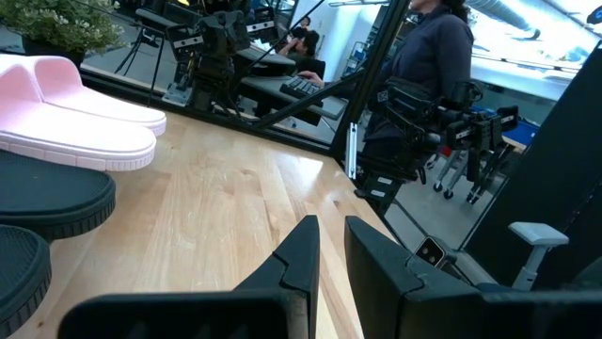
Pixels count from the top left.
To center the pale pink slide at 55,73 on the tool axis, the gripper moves 32.1 cm to the left and 4.3 cm up.
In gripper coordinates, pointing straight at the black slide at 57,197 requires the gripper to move down.
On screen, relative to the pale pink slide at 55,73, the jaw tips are lower.
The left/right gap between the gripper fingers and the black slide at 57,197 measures 18.2 cm to the left.
